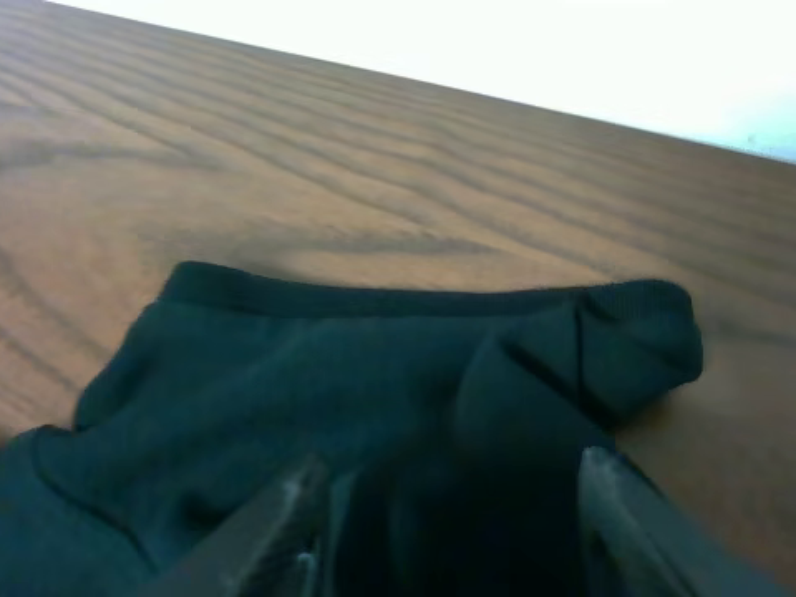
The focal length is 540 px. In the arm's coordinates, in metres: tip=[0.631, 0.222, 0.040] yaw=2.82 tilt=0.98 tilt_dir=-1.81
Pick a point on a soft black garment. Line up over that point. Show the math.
Soft black garment: at (450, 392)
Spot straight below the gripper: (464, 518)
Error right in the picture: about -0.003 m
Error up in the picture: about 0.028 m
Picture right, in the arm's axes = (cos(yaw), sin(yaw)) = (cos(2.82), sin(2.82)) = (-0.949, 0.316)
Picture up, in the arm's axes = (-sin(yaw), cos(yaw)) = (-0.316, -0.949)
Move = error right * picture right + error up * picture up = -0.003 * (-0.949, 0.316) + 0.028 * (-0.316, -0.949) = (-0.006, -0.028) m
Goal = tip + move = (0.631, 0.222) + (-0.006, -0.028) = (0.625, 0.194) m
Length of the move = sqrt((-0.006)^2 + (-0.028)^2) = 0.029 m
Already lined up (within 0.02 m)? 0.029 >= 0.02, so no
